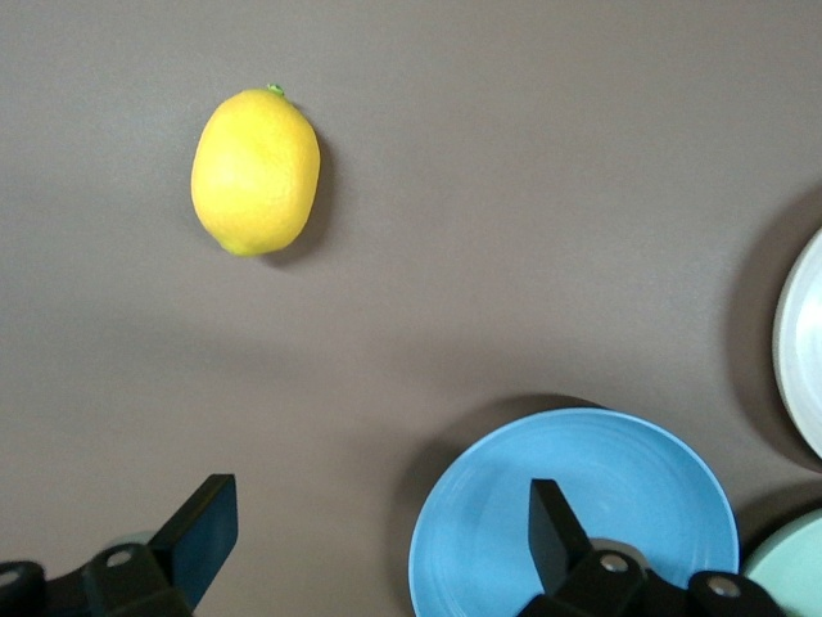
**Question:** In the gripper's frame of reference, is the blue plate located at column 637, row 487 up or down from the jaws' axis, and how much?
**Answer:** Down by 0.059 m

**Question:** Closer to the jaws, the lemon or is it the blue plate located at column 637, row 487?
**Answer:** The lemon

